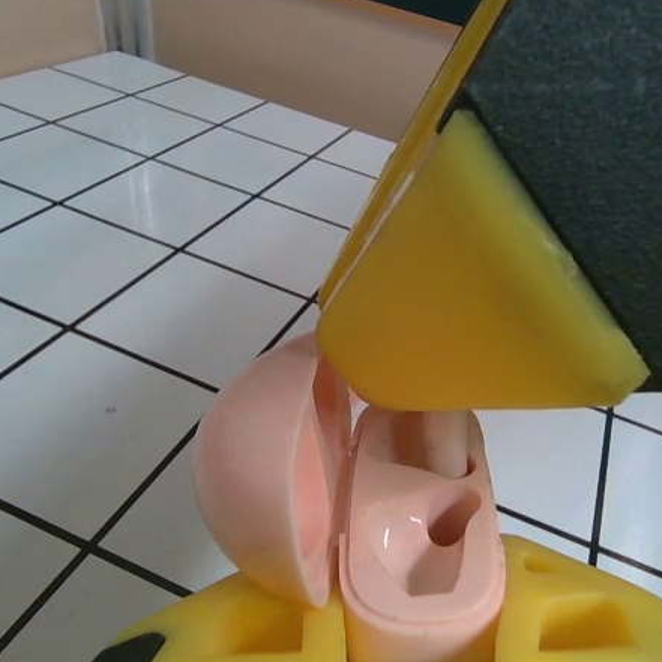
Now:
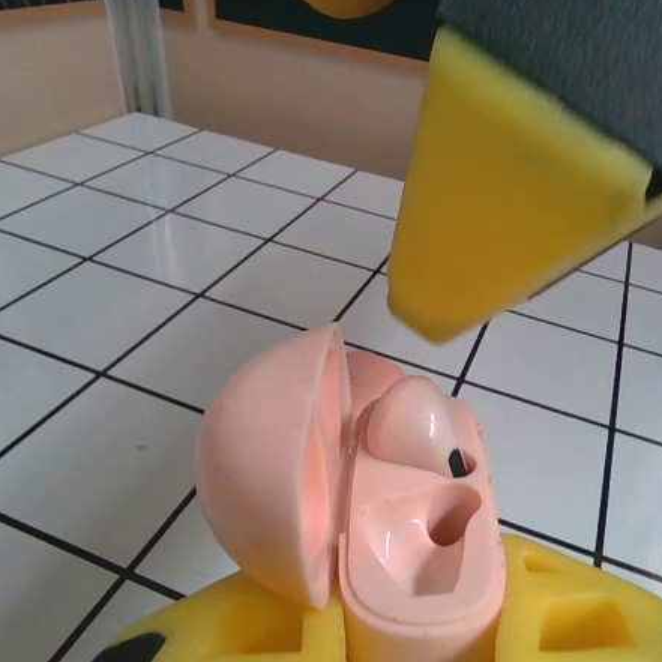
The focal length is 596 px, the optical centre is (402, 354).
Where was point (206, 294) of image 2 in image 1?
[187, 249]
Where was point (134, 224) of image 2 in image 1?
[110, 169]
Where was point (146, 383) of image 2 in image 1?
[118, 340]
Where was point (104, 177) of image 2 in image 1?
[79, 117]
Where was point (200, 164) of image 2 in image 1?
[184, 111]
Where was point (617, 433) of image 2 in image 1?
[615, 418]
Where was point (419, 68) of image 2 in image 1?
[423, 24]
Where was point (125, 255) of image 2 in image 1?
[99, 202]
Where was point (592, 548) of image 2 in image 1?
[587, 538]
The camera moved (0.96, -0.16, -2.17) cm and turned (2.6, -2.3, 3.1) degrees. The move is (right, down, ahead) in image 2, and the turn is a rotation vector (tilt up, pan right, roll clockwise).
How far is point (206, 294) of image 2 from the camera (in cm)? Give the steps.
Same point in image 1: (187, 249)
Lens distortion: small
With the camera's turn undone = (187, 249) rotated by (-2.6, 2.3, -3.1) degrees = (210, 289)
Shift in y = 289 - 294 = -5 px, too small to triangulate
Depth by eye ≈ 43.5 cm
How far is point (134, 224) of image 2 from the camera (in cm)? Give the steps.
Same point in image 1: (110, 169)
Lens distortion: small
With the camera's turn undone = (110, 169) rotated by (-2.6, 2.3, -3.1) degrees = (134, 216)
Shift in y = 216 - 224 = -8 px, too small to triangulate
Depth by eye ≈ 50.4 cm
